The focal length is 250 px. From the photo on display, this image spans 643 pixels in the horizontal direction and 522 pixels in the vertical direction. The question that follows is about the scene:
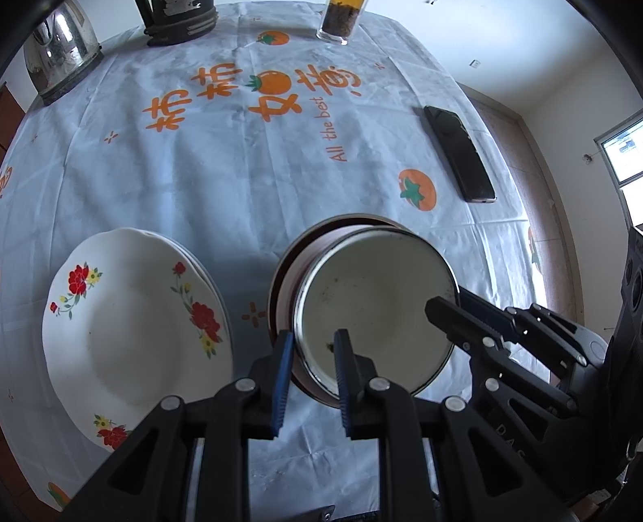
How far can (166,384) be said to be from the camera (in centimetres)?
14.6

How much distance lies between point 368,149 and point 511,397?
0.26 meters

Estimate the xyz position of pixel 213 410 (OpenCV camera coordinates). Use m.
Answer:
(-0.033, 0.046, 0.061)

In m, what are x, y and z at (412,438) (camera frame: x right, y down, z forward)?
(0.025, 0.047, 0.051)

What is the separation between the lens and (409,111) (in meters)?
0.29

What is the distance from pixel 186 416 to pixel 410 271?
15.1 cm

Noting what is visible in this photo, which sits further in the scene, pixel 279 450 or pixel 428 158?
pixel 428 158

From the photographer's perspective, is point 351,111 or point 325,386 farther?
point 351,111

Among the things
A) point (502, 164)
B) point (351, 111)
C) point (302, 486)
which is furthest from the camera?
point (502, 164)

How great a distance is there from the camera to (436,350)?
0.484ft

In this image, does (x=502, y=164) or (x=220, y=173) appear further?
(x=502, y=164)

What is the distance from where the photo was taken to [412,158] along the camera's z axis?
26.8cm

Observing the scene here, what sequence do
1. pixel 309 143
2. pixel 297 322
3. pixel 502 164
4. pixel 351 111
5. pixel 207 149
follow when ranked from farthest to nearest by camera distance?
pixel 502 164 → pixel 351 111 → pixel 309 143 → pixel 207 149 → pixel 297 322

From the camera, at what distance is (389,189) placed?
247mm

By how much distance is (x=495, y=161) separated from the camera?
0.32 meters

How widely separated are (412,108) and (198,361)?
0.40 meters

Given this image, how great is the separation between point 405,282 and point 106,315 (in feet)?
0.77

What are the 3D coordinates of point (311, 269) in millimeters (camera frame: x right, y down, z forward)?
(-5, 5, 132)

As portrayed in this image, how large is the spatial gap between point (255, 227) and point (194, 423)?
0.17 m

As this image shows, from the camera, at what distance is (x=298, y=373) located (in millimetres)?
124

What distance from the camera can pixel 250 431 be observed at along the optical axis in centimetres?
6.2

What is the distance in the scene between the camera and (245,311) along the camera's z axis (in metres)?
0.19

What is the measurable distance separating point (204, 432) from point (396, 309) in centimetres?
14.7
